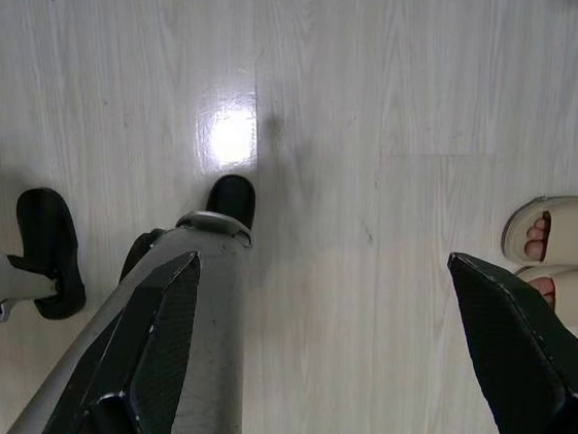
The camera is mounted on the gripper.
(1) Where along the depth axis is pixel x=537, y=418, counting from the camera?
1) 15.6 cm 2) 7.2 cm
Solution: 2) 7.2 cm
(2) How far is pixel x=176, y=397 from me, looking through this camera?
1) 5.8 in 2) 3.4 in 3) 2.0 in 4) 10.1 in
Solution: 2) 3.4 in
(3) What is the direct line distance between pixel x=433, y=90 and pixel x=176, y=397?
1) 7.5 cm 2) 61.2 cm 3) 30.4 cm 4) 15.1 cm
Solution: 2) 61.2 cm
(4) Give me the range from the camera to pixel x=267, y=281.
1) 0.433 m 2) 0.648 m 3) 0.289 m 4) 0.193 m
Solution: 2) 0.648 m
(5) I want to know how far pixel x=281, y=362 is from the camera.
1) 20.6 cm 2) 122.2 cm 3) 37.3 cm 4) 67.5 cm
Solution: 4) 67.5 cm
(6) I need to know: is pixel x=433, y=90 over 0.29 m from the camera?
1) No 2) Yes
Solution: 2) Yes
